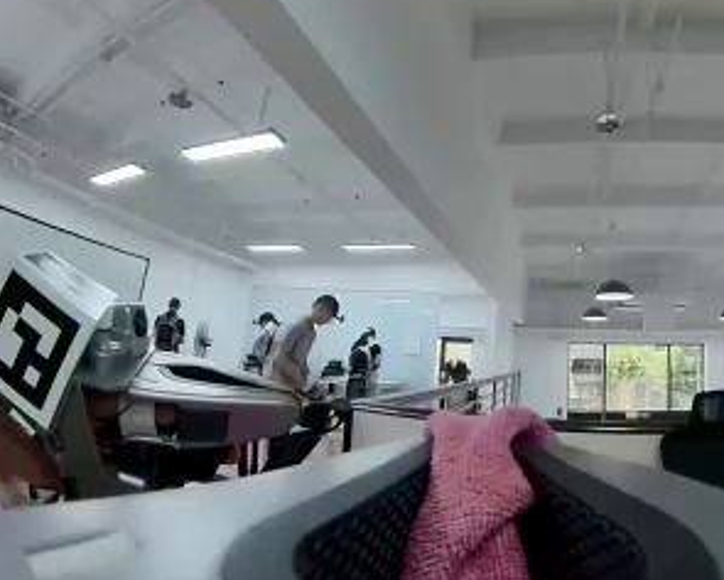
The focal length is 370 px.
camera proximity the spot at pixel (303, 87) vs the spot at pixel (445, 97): spot at pixel (303, 87)
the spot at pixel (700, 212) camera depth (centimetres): 383
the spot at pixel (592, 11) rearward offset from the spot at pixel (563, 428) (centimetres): 67
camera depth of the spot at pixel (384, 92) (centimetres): 161
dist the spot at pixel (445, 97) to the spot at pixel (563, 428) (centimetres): 212
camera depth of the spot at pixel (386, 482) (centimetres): 8
